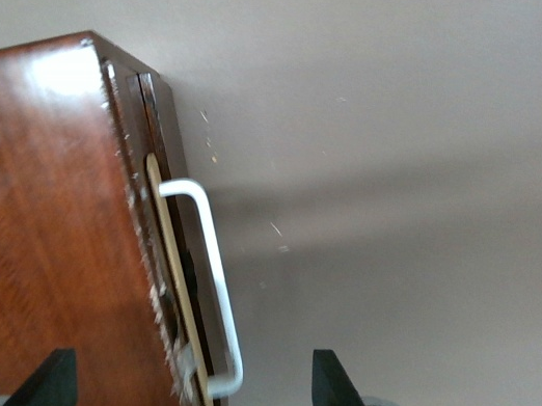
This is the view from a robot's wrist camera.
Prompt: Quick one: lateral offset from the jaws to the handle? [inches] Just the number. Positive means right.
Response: 0.5

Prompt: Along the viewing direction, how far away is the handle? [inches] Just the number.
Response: 11.8

